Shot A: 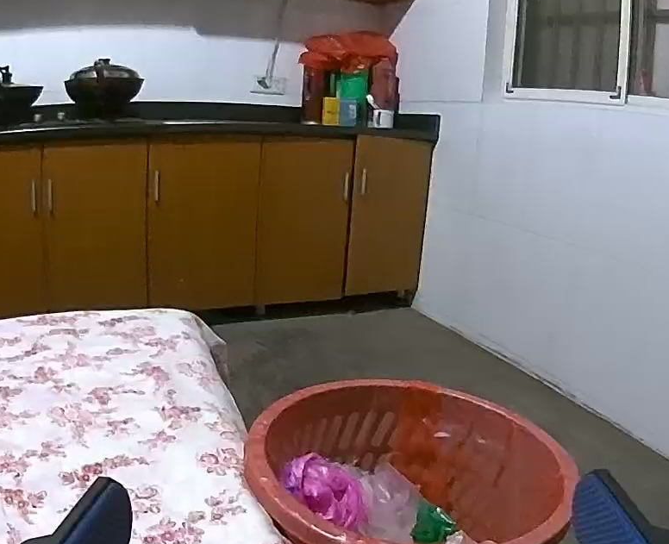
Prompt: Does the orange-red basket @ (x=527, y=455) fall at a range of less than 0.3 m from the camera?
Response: No

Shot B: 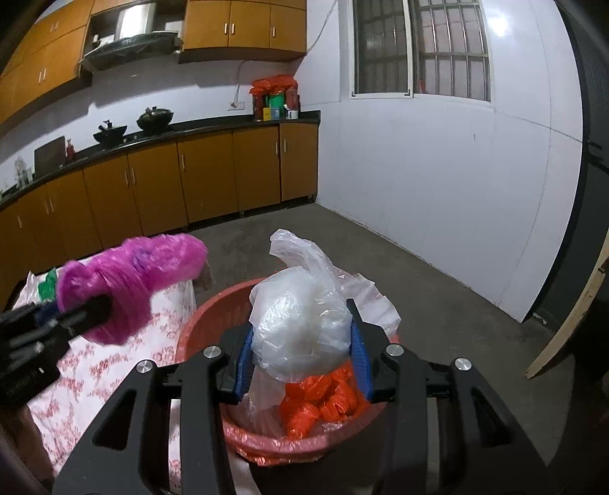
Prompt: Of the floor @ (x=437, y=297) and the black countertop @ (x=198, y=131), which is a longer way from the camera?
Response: The black countertop

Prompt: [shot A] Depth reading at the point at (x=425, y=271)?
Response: 2.28 m

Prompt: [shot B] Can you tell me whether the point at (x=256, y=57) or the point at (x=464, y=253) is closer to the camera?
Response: The point at (x=464, y=253)

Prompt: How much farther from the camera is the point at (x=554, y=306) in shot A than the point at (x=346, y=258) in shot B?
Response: 0.29 m

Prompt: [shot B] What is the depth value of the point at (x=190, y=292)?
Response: 0.39 m

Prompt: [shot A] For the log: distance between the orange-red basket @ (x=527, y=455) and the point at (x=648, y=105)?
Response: 1.31 m

